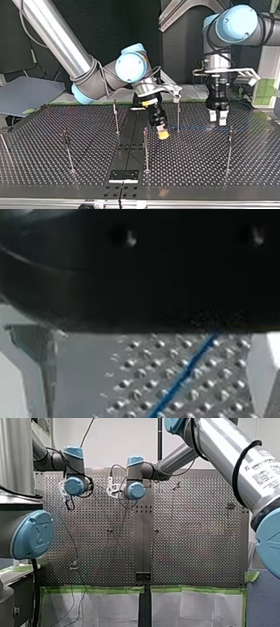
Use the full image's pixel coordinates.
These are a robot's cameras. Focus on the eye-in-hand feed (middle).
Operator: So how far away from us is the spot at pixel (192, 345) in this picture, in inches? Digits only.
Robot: 16.6
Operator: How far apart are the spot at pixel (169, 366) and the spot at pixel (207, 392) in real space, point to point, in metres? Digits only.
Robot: 0.038
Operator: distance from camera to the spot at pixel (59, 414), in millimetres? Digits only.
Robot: 395
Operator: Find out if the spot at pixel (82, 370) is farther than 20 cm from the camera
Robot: Yes
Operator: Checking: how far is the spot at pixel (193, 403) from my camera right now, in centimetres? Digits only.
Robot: 38.0
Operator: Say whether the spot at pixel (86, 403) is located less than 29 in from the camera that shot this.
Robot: Yes
